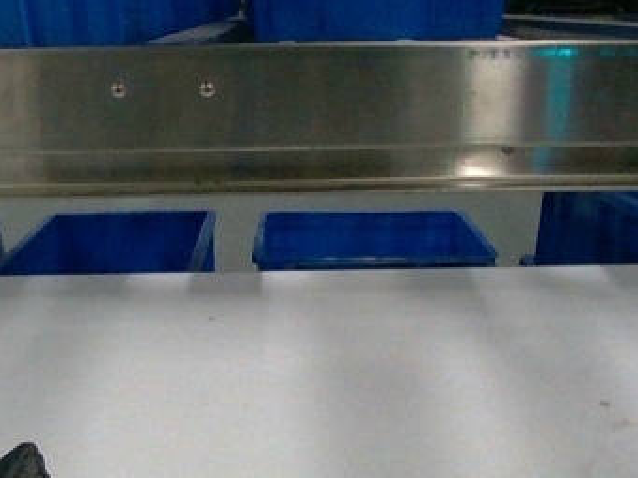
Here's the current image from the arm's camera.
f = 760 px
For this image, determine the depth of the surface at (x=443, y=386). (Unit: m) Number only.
0.475
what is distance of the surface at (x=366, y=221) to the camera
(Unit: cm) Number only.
158.7
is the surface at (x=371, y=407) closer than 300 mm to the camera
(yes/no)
No.
